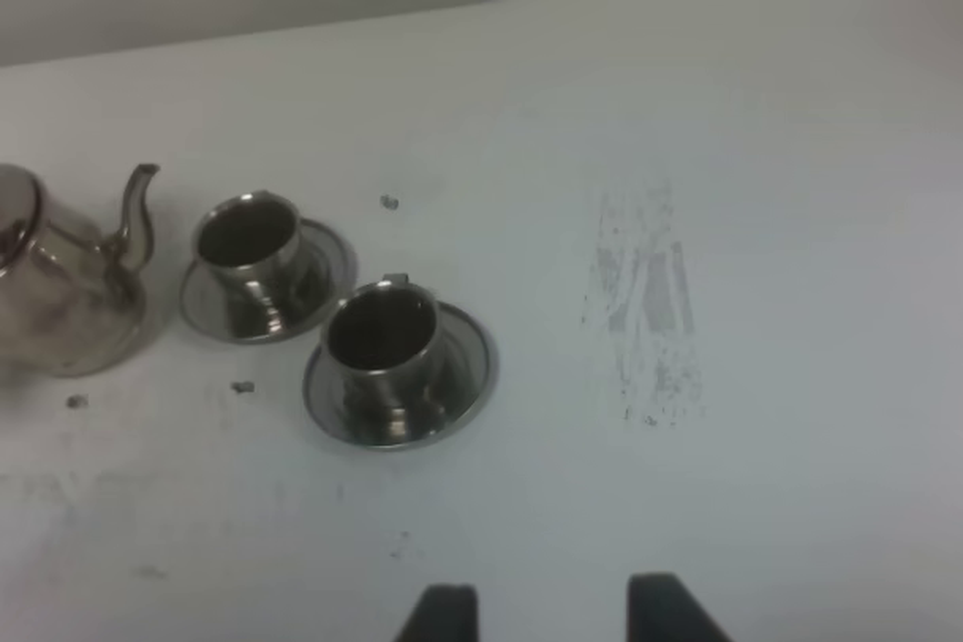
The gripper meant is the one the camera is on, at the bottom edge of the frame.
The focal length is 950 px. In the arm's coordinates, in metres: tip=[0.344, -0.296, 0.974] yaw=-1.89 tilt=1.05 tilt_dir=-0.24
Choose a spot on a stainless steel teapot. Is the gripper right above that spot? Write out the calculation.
Stainless steel teapot: at (71, 293)
Where the gripper would land: below the image
Error right in the image ≈ -0.248 m
Error up in the image ≈ 0.279 m
Image right, in the arm's axes = (cos(yaw), sin(yaw)) = (cos(-1.89), sin(-1.89)) = (-0.314, -0.949)
Image up, in the arm's axes = (-sin(yaw), cos(yaw)) = (0.949, -0.314)
Move = error right · image right + error up · image up = -0.248 · (-0.314, -0.949) + 0.279 · (0.949, -0.314) = (0.343, 0.148) m
Goal = tip + move = (0.344, -0.296) + (0.343, 0.148) = (0.687, -0.148) m
Distance to move = √(0.343² + 0.148²) = 0.374 m
Lined up (within 0.02 m)? 0.374 ≥ 0.02, so no
